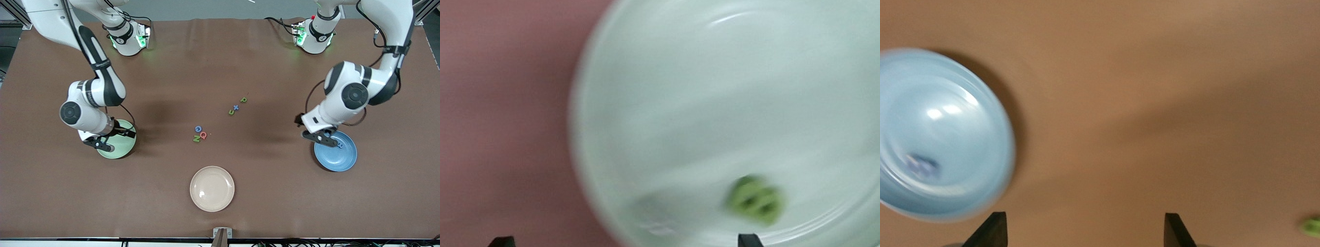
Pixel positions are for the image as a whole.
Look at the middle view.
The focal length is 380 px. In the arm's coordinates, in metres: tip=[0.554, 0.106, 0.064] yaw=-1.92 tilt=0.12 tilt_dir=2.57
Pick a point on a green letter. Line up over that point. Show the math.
Green letter: at (757, 197)
Where the gripper would land: (634, 186)
Offset right in the image: about 0.073 m
Offset up in the image: about -0.011 m
Image right, in the arm's axes = (cos(yaw), sin(yaw)) = (cos(-1.92), sin(-1.92)) = (-0.342, -0.940)
Image up, in the arm's axes = (-sin(yaw), cos(yaw)) = (0.940, -0.342)
Move = offset right * image right + offset up * image up = 0.073 * (-0.342, -0.940) + (-0.011) * (0.940, -0.342) = (-0.035, -0.065) m
Target = tip + move = (0.554, 0.106) + (-0.035, -0.065) = (0.519, 0.041) m
Length of the move = sqrt((-0.035)^2 + (-0.065)^2) = 0.074 m
Already lined up (within 0.02 m)? 0.074 >= 0.02, so no
